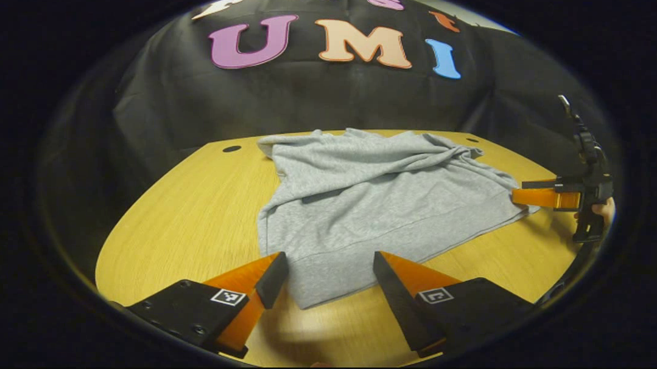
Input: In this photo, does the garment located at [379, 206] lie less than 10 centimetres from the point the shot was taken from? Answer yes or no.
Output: no
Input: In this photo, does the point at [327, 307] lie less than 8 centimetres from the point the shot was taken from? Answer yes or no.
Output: no
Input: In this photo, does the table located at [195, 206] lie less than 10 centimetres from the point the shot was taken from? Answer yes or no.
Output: no
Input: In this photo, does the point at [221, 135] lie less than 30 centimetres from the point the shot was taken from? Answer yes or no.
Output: no
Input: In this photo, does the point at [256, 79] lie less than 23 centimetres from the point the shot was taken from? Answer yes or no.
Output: no
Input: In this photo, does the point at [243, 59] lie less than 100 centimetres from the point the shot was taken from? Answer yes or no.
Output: yes
